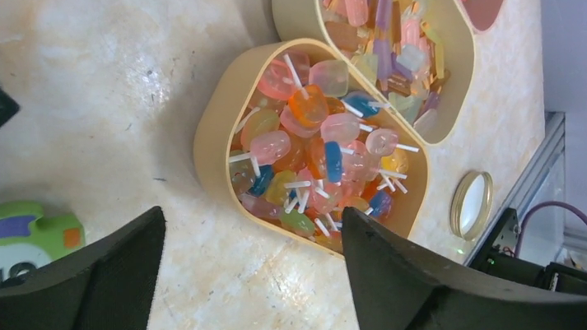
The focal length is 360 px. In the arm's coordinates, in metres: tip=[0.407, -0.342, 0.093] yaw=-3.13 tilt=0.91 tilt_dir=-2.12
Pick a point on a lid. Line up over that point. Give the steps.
Lid: at (472, 204)
Going straight down, the gripper lands at: (186, 190)
Error right in the image: about 0.378 m
Error up in the image: about -0.058 m
Image right, in the arm's axes = (cos(yaw), sin(yaw)) = (cos(-3.13), sin(-3.13)) = (-1.000, -0.012)
Image up, in the arm's axes = (-sin(yaw), cos(yaw)) = (0.012, -1.000)
Move = error right * image right + error up * image up = 0.378 * (-1.000, -0.012) + (-0.058) * (0.012, -1.000) = (-0.379, 0.053) m
Target = tip + move = (0.407, -0.342) + (-0.379, 0.053) = (0.028, -0.289) m
Distance to move = sqrt((-0.379)^2 + 0.053^2) = 0.383 m
Lined up before moving (within 0.02 m)? 0.383 >= 0.02, so no
